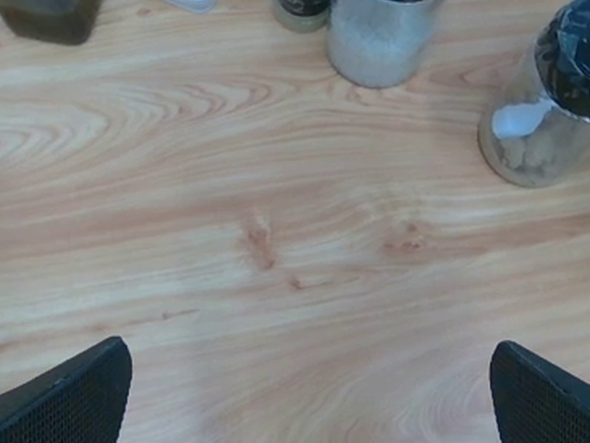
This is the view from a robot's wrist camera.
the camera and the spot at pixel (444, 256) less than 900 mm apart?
Yes.
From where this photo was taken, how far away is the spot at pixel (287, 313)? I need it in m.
0.360 m.
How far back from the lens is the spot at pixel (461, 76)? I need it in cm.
41.3 cm.
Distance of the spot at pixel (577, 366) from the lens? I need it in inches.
14.0 in.
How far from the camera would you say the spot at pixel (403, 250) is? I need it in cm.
37.4 cm.
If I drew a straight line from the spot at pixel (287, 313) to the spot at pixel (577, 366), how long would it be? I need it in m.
0.172 m.
